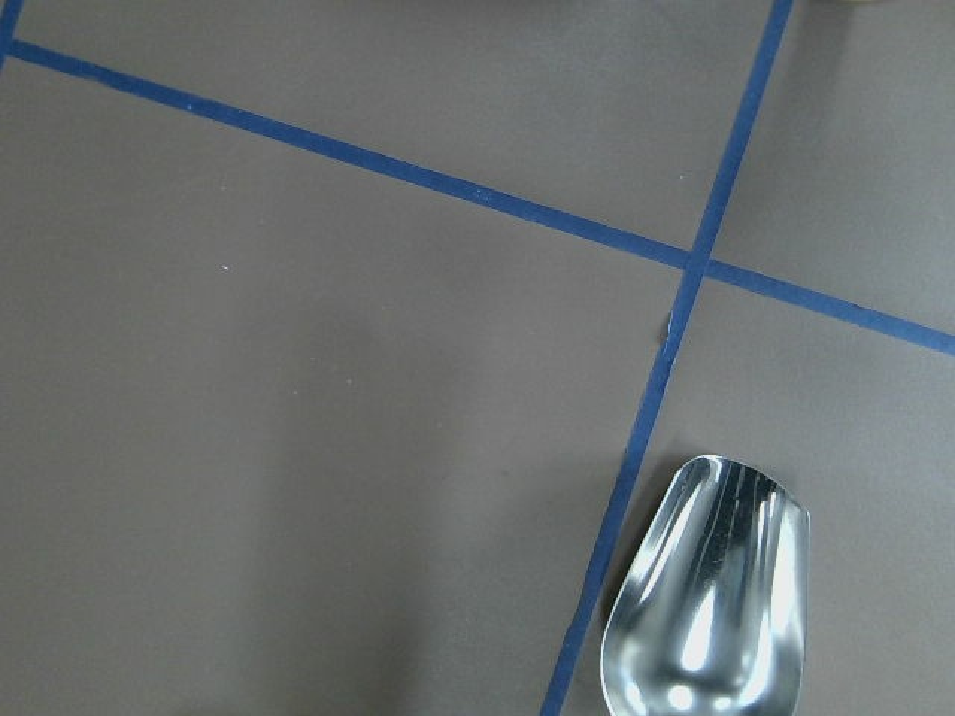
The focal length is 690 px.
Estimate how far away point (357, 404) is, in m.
0.370
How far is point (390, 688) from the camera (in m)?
0.369
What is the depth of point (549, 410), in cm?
36.8
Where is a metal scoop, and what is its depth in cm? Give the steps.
Position in the image: (705, 637)
Edge pixels: (625, 584), (805, 591)
Apparent size = √((805 − 625)² + (591 − 584)²) = 180 px
Actual size ≈ 9.1 cm
Depth = focal length × actual size ÷ apparent size = 690 × 9.1 ÷ 180 = 34.9 cm
